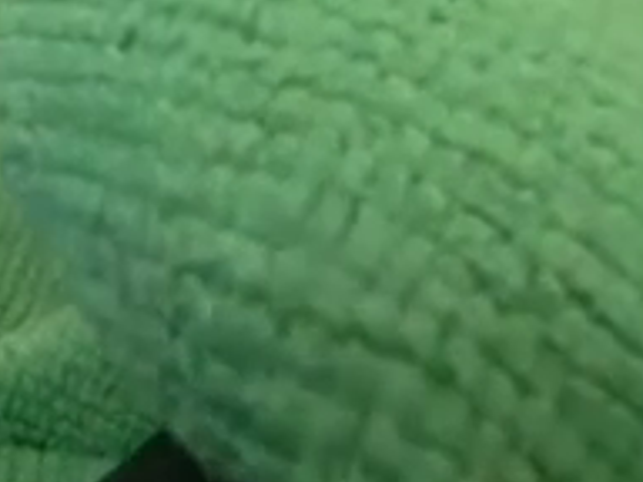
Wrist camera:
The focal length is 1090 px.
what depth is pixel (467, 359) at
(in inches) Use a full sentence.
The distance from the camera to pixel (467, 359) is 2.6 inches.

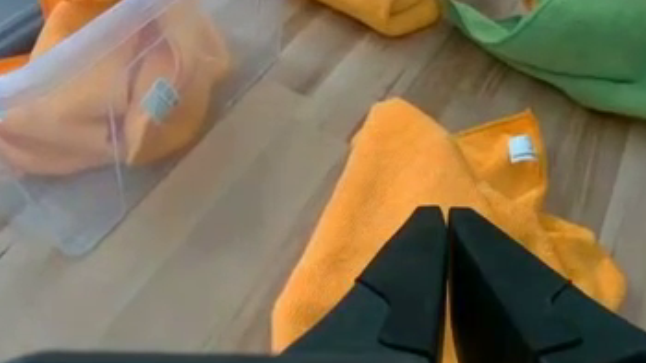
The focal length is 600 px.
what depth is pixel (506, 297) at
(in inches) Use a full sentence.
The distance from the camera to pixel (506, 297) is 2.8 inches.

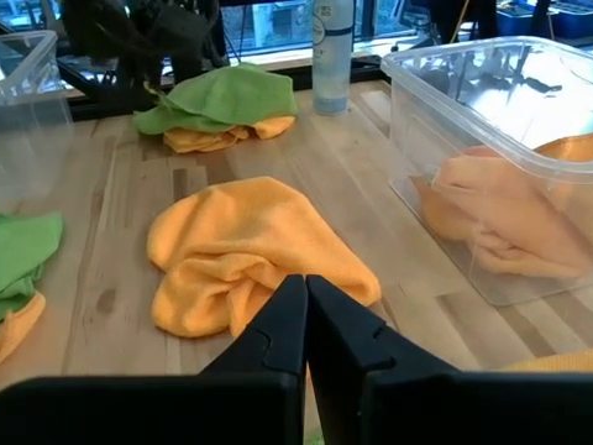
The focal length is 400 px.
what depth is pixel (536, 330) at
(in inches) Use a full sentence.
The distance from the camera to pixel (536, 330) is 13.1 inches.

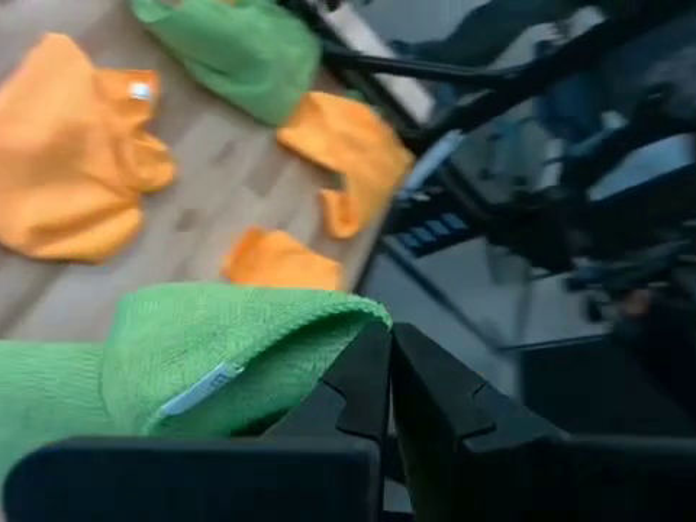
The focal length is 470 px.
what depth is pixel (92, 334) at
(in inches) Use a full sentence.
The distance from the camera to pixel (92, 334) is 18.9 inches.

